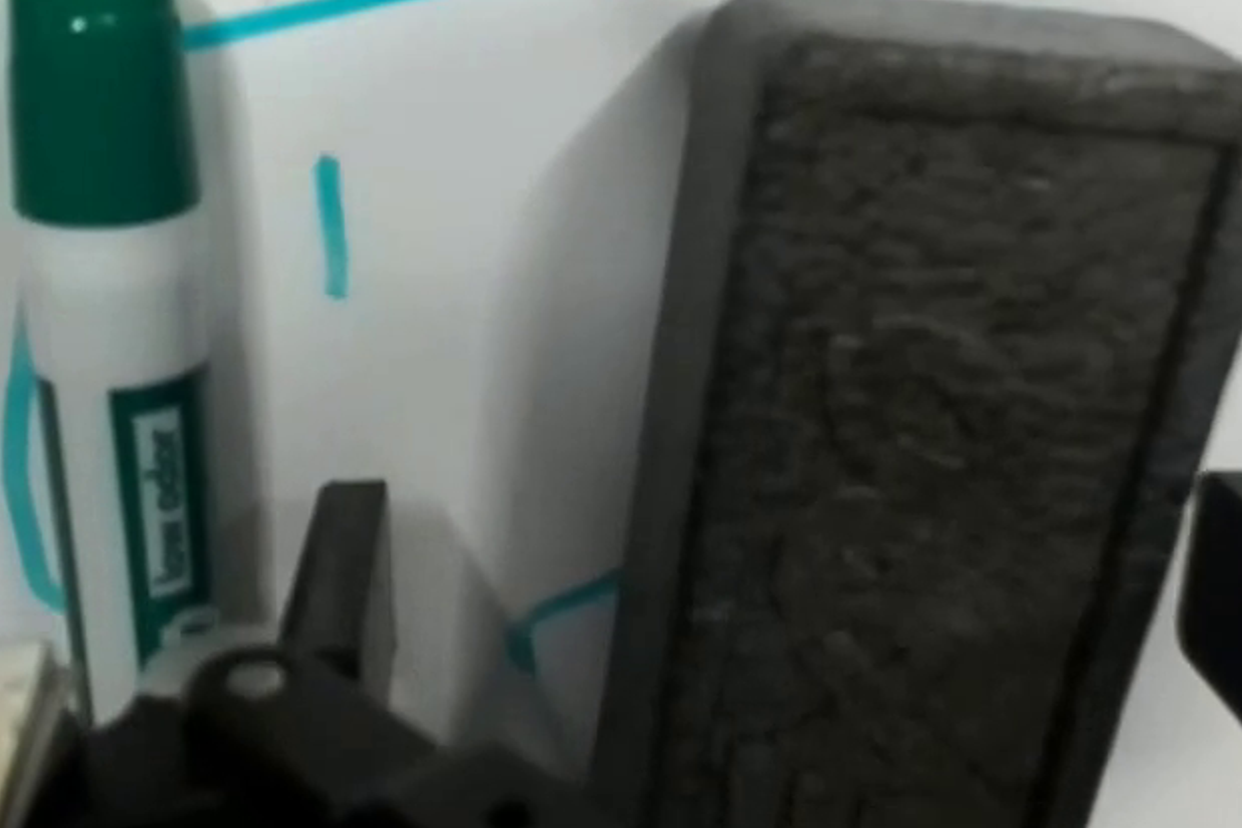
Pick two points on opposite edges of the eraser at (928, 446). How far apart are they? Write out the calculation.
Actual size ≈ 5.2 cm
Opposite edges: (643, 405), (1190, 484)
Apparent size = √((1190 − 643)² + (484 − 405)²) = 553 px
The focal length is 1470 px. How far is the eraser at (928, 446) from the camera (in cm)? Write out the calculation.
Distance from the camera = focal length × actual size / apparent size = 1470 × 5.2 / 553 = 13.8 cm
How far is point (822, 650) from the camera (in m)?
0.14
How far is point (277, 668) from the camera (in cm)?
11.4
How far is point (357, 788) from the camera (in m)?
0.10
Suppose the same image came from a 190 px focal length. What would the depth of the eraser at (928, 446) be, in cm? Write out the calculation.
Distance from the camera = focal length × actual size / apparent size = 190 × 5.2 / 553 = 1.8 cm
